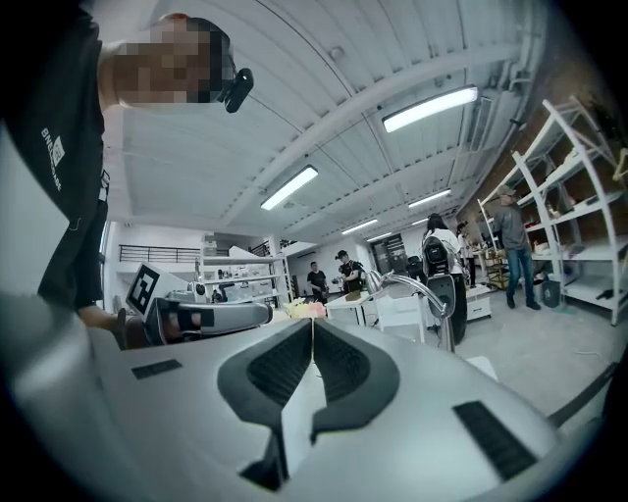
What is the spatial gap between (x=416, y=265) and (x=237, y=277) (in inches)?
173.36

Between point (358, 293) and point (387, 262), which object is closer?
point (358, 293)

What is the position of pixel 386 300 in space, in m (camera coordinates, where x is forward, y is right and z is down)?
(1.185, 0.628, 0.472)

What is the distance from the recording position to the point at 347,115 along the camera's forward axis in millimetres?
1277

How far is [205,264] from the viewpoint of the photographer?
8.051 feet

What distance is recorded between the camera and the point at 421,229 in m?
4.32

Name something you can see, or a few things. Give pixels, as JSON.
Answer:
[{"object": "bouquet", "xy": [304, 311]}]

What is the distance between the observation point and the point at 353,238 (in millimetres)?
4697

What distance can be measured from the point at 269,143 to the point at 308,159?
0.66 metres

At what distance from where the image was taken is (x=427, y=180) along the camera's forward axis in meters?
3.04

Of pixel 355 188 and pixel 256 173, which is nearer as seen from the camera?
pixel 256 173

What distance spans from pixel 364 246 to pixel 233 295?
422.0 cm

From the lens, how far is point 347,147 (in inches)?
77.37

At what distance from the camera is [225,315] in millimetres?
135

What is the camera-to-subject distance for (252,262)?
331.3 centimetres

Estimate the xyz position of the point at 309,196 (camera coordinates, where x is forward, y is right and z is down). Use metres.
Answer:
(3.162, -0.113, -1.116)

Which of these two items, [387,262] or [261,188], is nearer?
[261,188]

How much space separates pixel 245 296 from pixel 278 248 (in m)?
1.77
